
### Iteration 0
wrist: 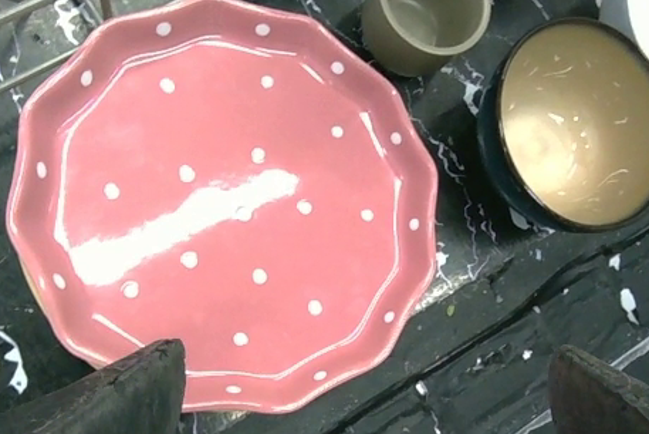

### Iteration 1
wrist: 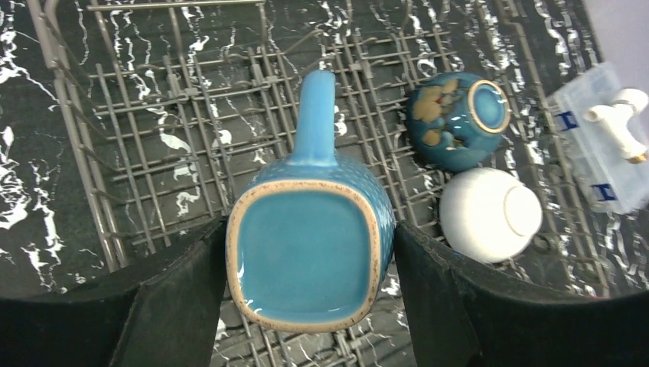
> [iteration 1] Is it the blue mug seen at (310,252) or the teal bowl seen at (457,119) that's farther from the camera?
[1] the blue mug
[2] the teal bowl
[2]
